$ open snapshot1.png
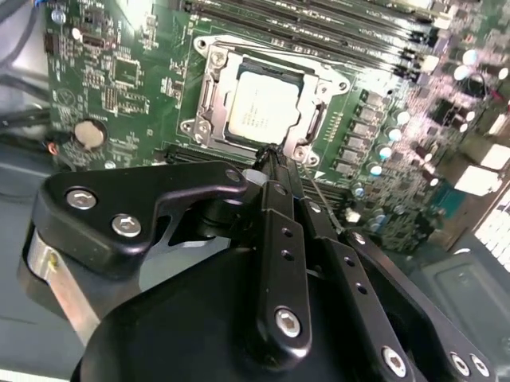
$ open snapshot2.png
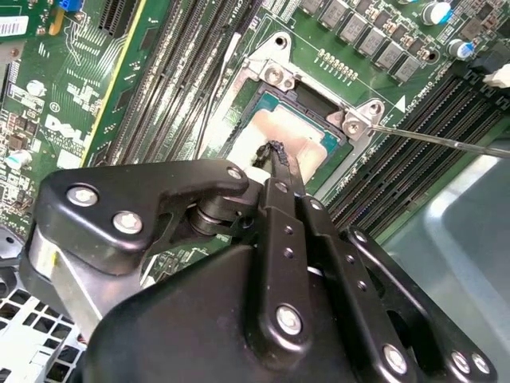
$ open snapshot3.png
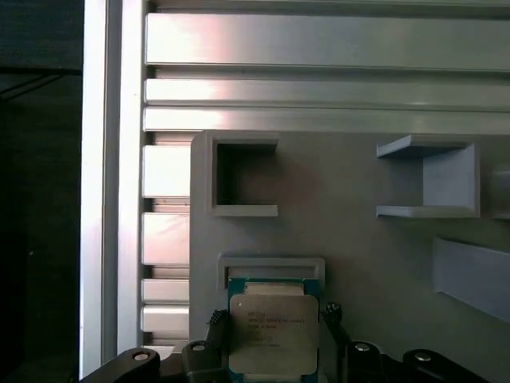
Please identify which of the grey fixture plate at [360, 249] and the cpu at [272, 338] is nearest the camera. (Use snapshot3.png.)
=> The cpu
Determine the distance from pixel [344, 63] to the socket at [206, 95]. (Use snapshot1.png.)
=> 0.092 m
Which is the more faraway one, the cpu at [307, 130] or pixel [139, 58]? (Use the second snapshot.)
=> The cpu at [307, 130]
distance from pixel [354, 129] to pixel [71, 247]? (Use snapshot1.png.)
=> 0.190 m
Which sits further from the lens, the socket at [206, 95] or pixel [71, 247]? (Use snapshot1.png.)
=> The socket at [206, 95]
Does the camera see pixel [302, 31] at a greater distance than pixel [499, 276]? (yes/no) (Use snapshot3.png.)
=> Yes
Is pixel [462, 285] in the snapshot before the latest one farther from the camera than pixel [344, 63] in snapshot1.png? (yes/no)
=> No
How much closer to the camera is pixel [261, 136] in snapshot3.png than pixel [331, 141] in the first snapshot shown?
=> 0.081 m
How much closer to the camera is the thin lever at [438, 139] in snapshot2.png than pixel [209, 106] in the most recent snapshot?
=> 0.077 m
